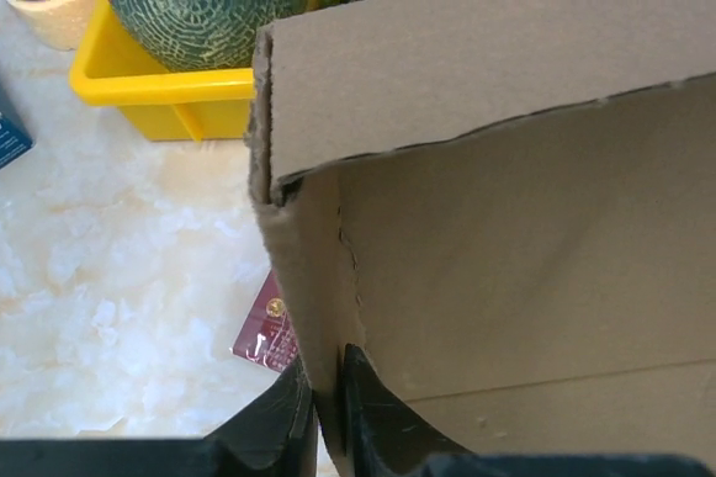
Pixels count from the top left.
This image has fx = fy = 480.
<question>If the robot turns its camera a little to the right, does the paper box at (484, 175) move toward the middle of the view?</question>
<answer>yes</answer>
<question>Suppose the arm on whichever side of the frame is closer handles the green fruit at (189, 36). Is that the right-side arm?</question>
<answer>no</answer>
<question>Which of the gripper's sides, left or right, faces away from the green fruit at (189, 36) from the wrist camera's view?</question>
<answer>right</answer>
